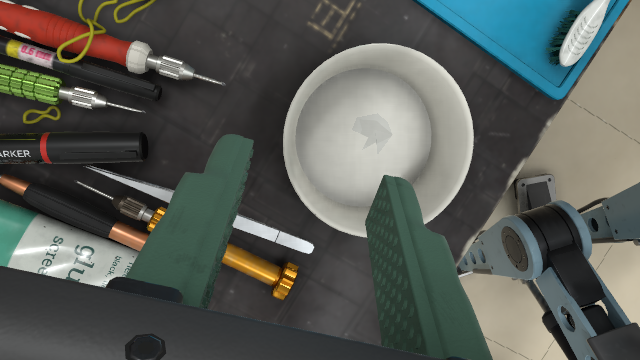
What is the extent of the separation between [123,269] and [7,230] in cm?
5.7

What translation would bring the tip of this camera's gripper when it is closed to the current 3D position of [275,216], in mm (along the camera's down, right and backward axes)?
(20, -22, -107)

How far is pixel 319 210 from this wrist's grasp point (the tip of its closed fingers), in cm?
7.2

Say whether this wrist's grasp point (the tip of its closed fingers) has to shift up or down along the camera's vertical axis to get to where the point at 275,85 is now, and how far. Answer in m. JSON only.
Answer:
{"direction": "up", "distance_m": 0.052}

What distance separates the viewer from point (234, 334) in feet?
0.202

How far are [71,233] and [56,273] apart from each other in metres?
0.022

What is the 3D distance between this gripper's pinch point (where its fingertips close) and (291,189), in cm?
10.6

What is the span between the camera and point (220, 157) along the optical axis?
0.128 meters

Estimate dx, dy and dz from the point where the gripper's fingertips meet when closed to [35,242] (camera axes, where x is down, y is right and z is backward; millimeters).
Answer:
(30, -139, -77)

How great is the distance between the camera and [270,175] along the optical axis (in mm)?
256

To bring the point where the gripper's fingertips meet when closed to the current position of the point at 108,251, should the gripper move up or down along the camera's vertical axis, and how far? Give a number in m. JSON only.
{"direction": "down", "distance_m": 0.037}

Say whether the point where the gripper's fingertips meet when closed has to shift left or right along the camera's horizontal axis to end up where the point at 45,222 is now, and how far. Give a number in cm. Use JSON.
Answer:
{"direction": "left", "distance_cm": 13.7}

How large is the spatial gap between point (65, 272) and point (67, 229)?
0.074 ft

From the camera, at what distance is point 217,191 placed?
112 mm

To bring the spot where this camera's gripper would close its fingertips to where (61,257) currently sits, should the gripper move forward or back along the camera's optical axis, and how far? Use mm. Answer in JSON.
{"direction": "forward", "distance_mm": 83}

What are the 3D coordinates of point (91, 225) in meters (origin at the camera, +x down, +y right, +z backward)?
(0.023, -0.118, -0.237)

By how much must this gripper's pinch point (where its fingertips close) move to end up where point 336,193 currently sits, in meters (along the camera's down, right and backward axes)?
(0.007, 0.012, -0.106)

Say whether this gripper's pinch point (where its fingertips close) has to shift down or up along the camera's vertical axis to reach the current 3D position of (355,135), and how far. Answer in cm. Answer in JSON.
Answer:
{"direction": "up", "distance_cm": 2.5}

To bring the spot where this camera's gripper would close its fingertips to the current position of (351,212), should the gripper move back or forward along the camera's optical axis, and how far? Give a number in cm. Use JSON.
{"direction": "forward", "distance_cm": 9.6}

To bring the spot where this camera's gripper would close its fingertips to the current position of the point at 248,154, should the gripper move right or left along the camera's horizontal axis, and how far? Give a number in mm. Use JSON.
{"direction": "left", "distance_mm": 18}
